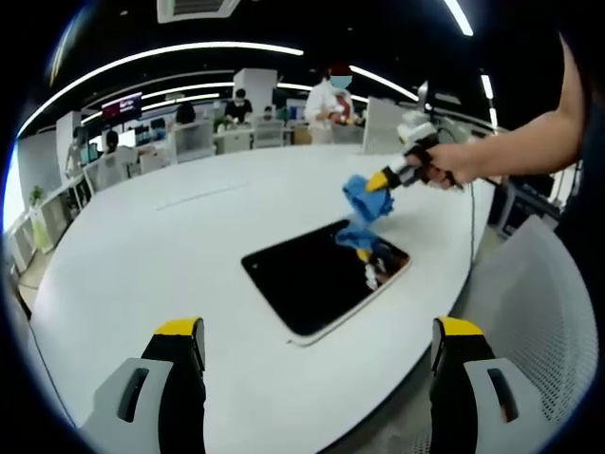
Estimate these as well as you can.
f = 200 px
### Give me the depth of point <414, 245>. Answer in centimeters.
About 33.5 cm.

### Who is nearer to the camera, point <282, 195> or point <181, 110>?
Point <282, 195>.

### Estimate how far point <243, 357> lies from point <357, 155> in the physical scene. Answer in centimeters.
About 116.2 cm.

